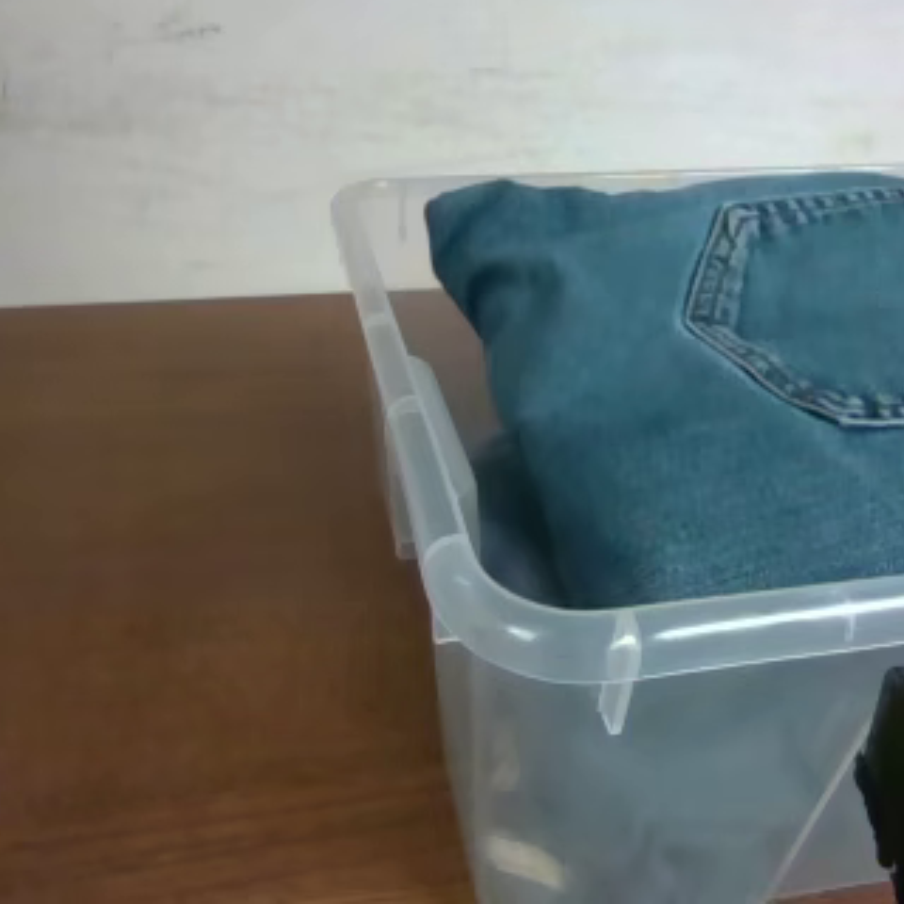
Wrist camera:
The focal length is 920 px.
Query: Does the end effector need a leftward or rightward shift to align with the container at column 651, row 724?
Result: Going by the photo, right.
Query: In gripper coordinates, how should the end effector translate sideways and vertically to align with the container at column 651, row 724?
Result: It's 4.7 cm right and 7.4 cm down.
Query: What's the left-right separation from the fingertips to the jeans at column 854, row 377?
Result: Looks like 13.3 cm right.
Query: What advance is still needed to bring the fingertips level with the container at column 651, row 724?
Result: About 7.2 cm, forward only.
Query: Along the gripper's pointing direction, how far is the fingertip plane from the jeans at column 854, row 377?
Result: Around 19.1 cm forward.
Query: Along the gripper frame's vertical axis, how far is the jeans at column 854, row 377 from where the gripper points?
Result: Shift 4.8 cm down.
